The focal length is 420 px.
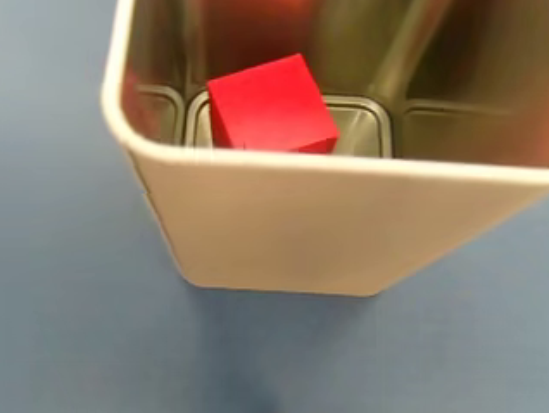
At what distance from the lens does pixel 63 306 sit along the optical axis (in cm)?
15.0

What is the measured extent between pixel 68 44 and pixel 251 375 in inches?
6.20

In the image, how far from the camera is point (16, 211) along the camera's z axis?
0.523 ft

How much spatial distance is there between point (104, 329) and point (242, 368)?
0.054 metres

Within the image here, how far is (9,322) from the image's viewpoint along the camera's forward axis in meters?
0.145

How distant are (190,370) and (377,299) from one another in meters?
0.075

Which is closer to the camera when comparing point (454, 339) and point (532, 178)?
point (532, 178)

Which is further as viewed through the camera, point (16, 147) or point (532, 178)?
point (16, 147)

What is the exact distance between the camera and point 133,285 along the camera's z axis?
0.155 m

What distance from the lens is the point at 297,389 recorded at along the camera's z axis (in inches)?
5.89

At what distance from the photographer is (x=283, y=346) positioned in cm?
15.4

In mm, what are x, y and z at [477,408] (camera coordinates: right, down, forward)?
(75, 75, 155)

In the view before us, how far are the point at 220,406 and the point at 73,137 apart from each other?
12.2 cm

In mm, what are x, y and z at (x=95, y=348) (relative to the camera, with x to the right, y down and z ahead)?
(-67, 53, 146)

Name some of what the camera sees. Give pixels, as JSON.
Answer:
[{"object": "cube", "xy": [271, 102]}]

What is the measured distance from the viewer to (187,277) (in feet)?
0.490

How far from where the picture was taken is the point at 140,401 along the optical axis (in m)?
0.142
